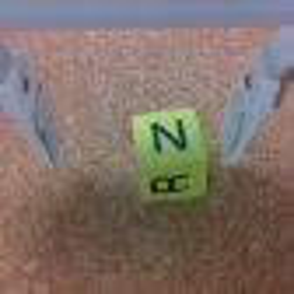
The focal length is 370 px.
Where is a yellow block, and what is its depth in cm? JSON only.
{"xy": [169, 155], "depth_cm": 17.0}
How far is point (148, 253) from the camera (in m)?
0.179
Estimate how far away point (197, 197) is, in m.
0.196
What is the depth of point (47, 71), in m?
0.263
